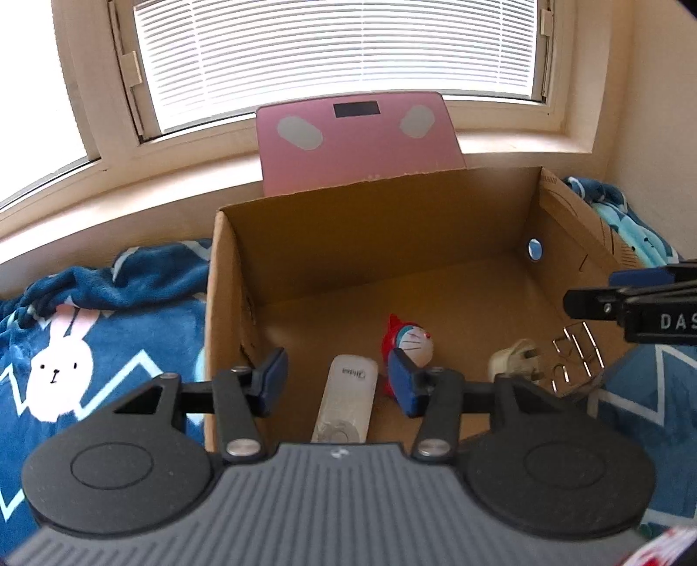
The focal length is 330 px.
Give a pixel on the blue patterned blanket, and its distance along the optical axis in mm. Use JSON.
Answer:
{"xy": [87, 331], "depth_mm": 343}

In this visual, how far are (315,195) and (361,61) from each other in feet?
0.951

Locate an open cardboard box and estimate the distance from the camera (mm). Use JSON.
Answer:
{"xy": [384, 226], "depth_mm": 305}

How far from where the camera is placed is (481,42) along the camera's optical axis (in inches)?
15.59

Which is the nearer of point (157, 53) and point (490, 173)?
point (490, 173)

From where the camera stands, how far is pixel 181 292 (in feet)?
1.218

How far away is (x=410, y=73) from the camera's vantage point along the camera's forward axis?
425 millimetres

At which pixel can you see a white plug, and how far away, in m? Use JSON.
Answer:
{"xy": [516, 363], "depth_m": 0.252}

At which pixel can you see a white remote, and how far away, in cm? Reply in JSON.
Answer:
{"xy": [346, 402], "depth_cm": 25.2}

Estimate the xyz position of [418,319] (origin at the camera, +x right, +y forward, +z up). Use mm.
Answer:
(82, 327, -45)

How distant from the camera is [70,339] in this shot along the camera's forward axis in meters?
0.332

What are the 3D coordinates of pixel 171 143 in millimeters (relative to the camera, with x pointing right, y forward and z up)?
(-246, 403, 196)

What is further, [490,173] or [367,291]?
[367,291]

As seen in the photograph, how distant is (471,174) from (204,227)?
33.0 centimetres

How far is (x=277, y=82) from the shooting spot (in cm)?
40.2

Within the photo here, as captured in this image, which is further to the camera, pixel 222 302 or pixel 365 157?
pixel 365 157

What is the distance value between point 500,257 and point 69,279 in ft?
1.973

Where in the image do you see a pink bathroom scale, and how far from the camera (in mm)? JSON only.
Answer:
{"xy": [357, 139], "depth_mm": 381}

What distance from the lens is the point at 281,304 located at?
349 mm

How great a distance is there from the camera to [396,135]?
1.268ft

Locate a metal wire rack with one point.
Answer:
[577,355]

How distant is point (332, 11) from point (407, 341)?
17.28 inches

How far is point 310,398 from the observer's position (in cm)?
27.5
